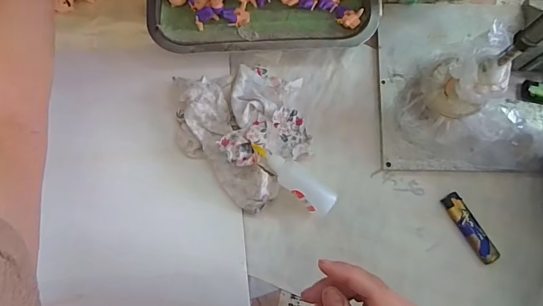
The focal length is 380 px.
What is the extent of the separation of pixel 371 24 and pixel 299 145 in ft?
0.535

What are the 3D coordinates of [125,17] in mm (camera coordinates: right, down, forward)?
(-176, -162, 453)

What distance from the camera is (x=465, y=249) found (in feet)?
1.329

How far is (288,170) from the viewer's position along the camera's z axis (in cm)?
39.1

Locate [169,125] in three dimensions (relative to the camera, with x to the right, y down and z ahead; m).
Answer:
(-0.119, -0.032, 0.440)

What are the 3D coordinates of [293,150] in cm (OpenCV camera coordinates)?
(2.4, -0.2, 41.0)

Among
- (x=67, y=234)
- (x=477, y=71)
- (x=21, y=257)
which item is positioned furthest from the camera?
(x=67, y=234)

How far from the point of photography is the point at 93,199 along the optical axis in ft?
1.348

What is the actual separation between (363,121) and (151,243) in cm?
27.5

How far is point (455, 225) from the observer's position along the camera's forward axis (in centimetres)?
40.9

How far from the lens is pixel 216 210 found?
423mm

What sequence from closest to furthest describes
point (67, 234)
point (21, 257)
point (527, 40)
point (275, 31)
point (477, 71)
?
point (21, 257)
point (527, 40)
point (477, 71)
point (67, 234)
point (275, 31)

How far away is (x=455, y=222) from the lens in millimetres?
408

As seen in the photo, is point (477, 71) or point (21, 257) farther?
point (477, 71)

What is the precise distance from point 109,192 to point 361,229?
0.919ft

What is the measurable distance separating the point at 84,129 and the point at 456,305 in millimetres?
448

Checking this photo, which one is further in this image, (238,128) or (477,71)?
(238,128)

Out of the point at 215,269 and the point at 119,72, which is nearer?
the point at 215,269

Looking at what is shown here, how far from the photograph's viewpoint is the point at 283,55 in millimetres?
452

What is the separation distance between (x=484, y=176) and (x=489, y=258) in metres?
0.088

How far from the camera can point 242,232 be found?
412 mm

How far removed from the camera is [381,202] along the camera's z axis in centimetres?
41.9

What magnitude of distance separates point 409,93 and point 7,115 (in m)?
0.381
